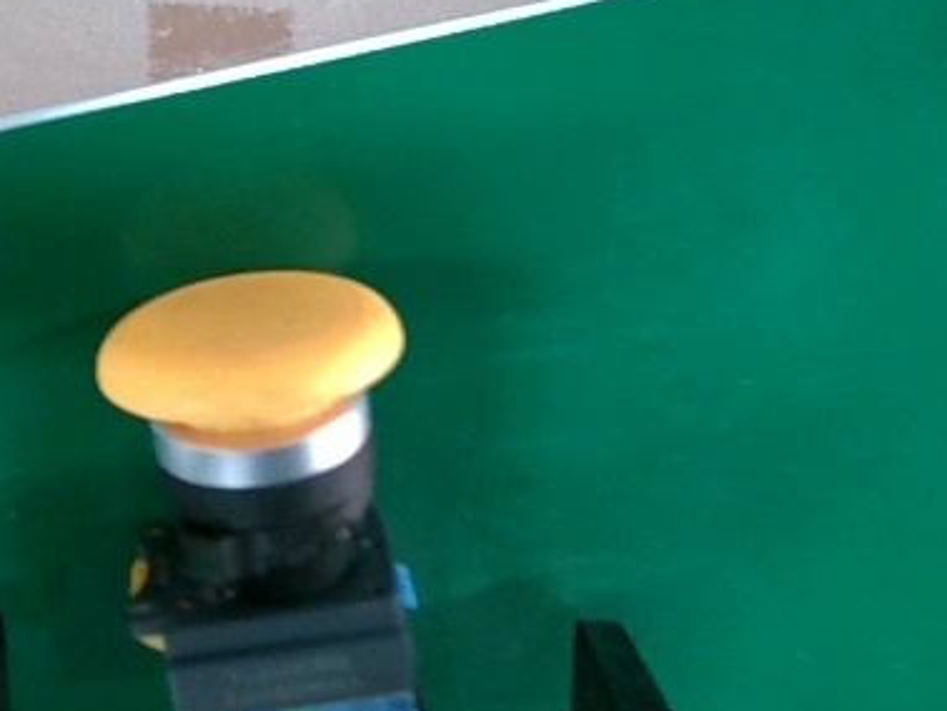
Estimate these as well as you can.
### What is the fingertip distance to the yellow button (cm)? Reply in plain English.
I estimate 6.5 cm.

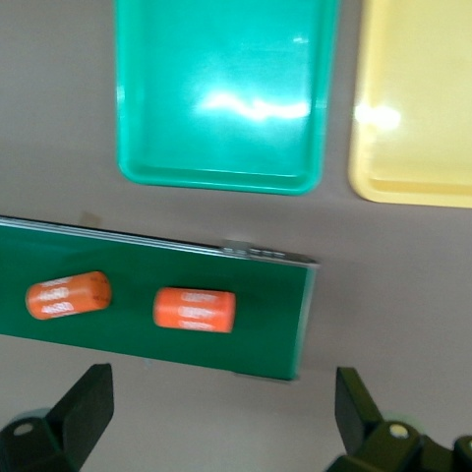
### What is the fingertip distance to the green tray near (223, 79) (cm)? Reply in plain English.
I estimate 39.7 cm.

